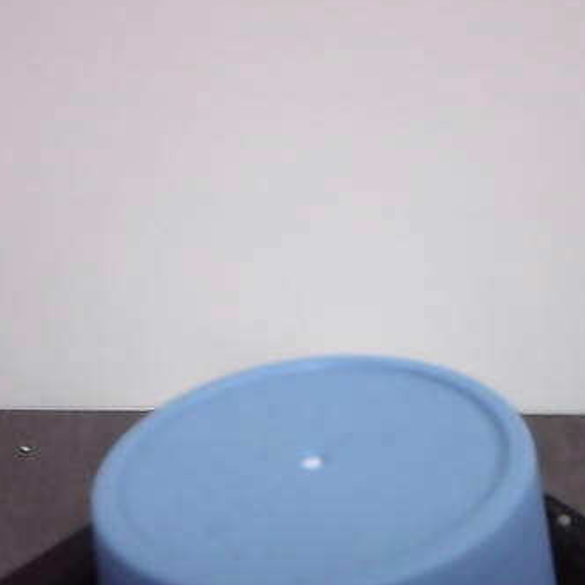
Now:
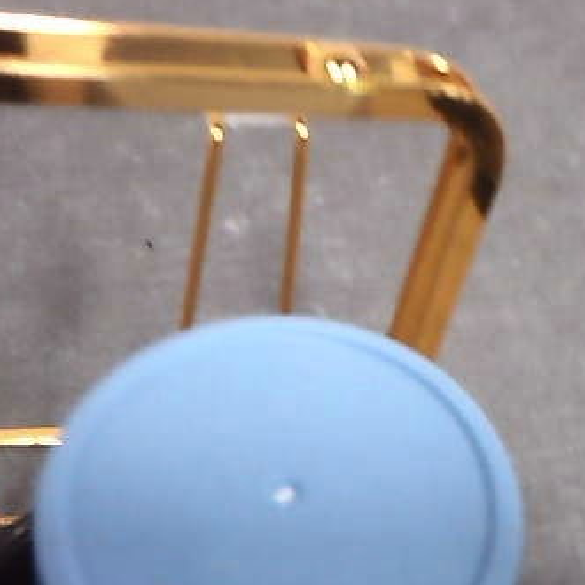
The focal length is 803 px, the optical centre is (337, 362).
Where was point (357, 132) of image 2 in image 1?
hidden
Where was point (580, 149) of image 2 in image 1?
out of view
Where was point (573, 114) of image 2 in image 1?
out of view
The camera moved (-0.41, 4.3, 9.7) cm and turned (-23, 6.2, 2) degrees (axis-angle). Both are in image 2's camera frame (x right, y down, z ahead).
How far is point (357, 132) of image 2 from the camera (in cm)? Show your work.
Same point in image 1: hidden, so can't triangulate
Depth ~ 44.4 cm
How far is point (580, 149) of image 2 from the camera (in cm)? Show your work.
Same point in image 1: out of view, so can't triangulate
Depth ~ 46.4 cm
